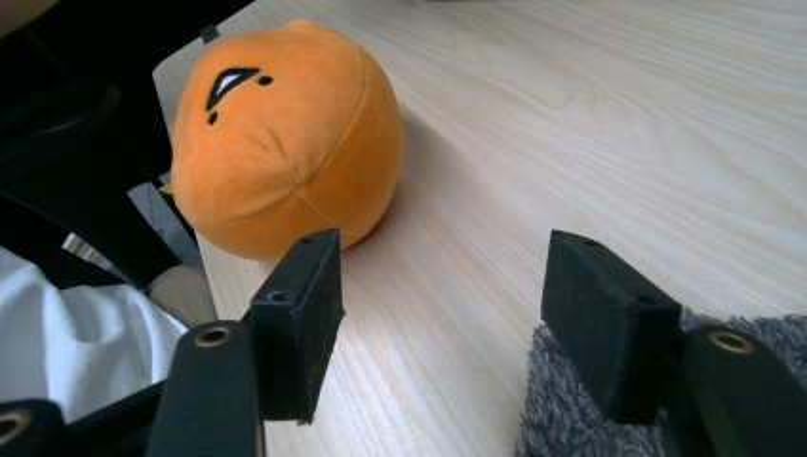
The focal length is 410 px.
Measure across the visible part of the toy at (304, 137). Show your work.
True size ≈ 10.7 cm
Edges: (171, 161), (400, 120)
Size in the image = √((400 − 171)² + (161 − 120)²) = 233 px
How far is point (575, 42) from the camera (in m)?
0.268
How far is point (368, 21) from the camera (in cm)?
38.2
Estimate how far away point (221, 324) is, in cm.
7.1
